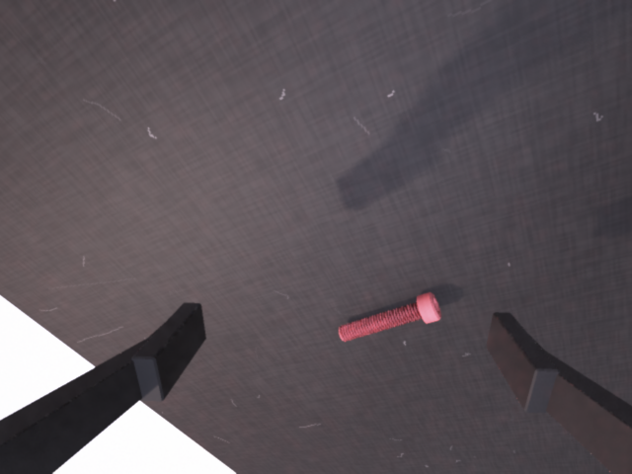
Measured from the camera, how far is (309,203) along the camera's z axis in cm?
15.8

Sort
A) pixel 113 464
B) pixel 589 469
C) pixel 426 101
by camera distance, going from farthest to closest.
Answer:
pixel 113 464, pixel 589 469, pixel 426 101

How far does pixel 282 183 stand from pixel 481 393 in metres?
0.20

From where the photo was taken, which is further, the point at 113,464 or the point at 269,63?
the point at 113,464

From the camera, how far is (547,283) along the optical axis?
0.511ft

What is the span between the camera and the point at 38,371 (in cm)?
30.8

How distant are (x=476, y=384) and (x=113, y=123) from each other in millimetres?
262

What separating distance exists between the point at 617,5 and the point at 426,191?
8.7 cm

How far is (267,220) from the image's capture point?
16.9 centimetres

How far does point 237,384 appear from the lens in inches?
10.38

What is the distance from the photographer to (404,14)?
0.356 feet

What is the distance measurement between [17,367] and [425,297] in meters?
0.36

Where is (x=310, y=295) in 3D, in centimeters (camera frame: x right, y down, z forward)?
(-0.2, 3.5, 19.3)

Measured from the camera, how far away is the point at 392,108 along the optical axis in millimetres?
126

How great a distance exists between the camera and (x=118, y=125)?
6.14 inches

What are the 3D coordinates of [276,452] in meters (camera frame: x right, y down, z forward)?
(-0.036, 0.214, 0.323)

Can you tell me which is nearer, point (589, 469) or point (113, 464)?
point (589, 469)
